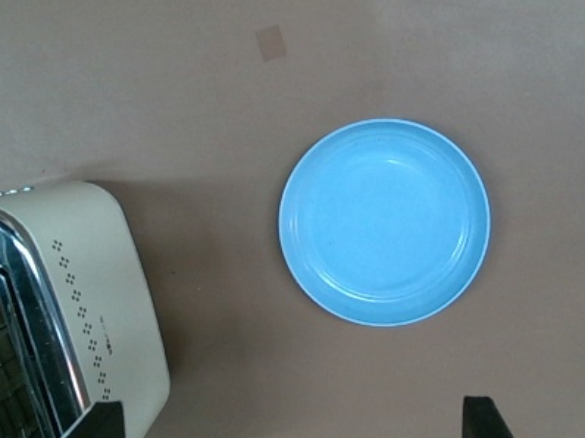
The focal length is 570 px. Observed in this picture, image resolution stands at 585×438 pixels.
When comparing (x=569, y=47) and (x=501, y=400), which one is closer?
(x=569, y=47)

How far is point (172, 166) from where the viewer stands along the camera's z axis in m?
0.56

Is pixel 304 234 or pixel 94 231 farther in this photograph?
pixel 304 234

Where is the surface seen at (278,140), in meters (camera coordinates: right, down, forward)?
(-0.013, -0.076, 0.549)

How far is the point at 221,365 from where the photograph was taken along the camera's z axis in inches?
23.28

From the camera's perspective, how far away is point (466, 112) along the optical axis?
1.739 ft

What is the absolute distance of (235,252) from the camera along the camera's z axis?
0.57 metres

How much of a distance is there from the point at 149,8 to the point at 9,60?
0.476ft

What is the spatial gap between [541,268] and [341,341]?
212 mm

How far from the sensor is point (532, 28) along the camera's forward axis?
512 mm

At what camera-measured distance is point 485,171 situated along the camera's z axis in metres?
0.54

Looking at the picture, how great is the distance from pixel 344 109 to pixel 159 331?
28.1 cm

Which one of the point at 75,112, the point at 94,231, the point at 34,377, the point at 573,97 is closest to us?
the point at 34,377

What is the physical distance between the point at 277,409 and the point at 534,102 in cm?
39.9

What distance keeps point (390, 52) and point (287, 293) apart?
25.5 cm

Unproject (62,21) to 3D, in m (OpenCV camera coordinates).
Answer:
(-0.218, -0.188, 0.547)

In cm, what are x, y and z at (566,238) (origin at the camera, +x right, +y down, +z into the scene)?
(26.9, 2.0, 54.2)

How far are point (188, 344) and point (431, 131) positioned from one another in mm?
320

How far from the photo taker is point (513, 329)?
56.0 centimetres

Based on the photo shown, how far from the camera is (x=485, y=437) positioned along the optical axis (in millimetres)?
125

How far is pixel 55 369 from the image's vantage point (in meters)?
0.41

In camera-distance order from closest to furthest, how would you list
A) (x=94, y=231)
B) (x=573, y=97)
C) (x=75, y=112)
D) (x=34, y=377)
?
(x=34, y=377), (x=94, y=231), (x=573, y=97), (x=75, y=112)

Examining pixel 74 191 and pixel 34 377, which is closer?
pixel 34 377
